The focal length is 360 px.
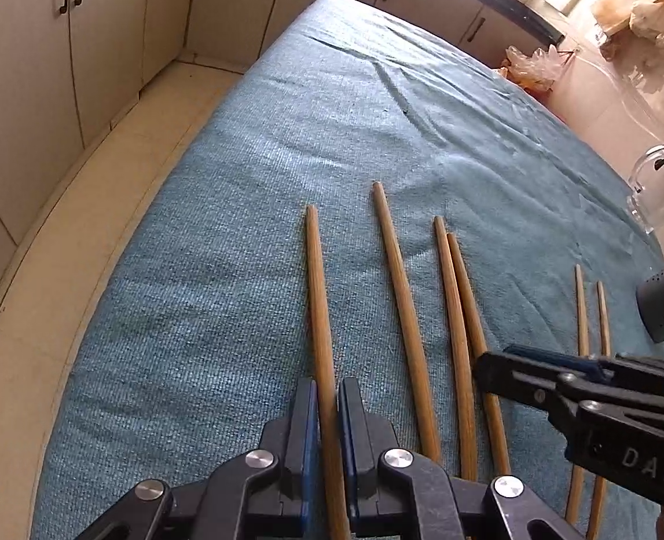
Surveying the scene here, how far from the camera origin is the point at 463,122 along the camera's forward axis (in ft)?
0.945

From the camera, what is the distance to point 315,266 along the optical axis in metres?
0.147

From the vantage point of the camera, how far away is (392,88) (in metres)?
0.268

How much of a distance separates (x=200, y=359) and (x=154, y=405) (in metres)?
0.023

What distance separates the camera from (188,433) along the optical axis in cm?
10.0

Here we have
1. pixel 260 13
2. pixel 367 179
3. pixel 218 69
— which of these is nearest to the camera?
pixel 367 179

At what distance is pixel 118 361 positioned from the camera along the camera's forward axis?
0.103 metres

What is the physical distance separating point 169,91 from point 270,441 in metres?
1.510

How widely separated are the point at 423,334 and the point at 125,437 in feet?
0.420

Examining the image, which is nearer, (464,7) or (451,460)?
(451,460)

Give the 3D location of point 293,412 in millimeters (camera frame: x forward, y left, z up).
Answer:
(96, 11, -41)

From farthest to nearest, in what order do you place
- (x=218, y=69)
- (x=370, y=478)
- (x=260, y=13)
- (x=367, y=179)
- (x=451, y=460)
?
(x=218, y=69)
(x=260, y=13)
(x=367, y=179)
(x=451, y=460)
(x=370, y=478)

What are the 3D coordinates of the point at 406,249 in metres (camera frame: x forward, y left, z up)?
(0.177, -0.037, 0.011)

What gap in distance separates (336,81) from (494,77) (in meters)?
0.329

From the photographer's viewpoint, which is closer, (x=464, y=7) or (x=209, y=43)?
(x=464, y=7)

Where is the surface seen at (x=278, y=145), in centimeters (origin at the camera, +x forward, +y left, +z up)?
(18.1, 2.8, 6.7)

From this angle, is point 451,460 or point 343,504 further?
point 451,460

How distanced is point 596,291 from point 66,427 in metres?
0.360

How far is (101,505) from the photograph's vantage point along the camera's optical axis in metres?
0.076

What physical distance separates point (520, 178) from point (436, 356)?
0.213m

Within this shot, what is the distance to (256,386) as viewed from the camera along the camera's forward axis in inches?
4.61

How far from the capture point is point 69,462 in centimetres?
7.9

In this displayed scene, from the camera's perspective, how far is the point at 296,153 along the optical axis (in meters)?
0.182
